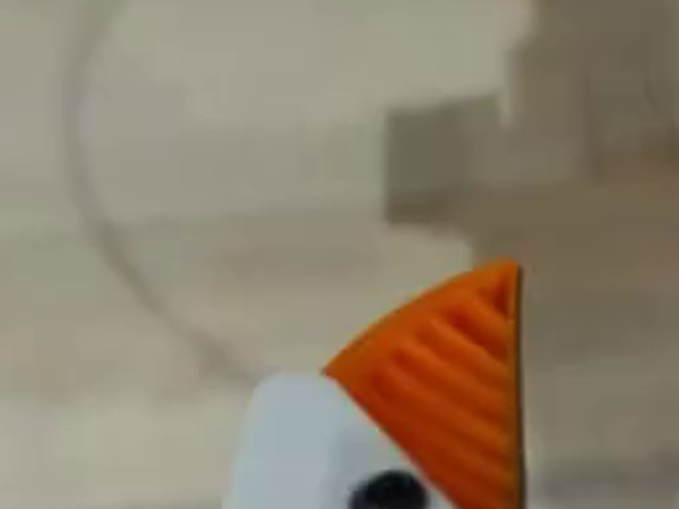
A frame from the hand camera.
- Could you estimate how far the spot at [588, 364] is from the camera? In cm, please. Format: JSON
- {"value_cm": 40.0}
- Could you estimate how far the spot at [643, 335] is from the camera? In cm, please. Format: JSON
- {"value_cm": 39.5}
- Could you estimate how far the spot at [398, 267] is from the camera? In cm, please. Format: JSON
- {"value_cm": 40.6}
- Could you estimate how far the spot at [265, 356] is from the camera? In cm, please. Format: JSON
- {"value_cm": 42.0}
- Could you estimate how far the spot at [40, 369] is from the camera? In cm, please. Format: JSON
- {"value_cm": 43.5}
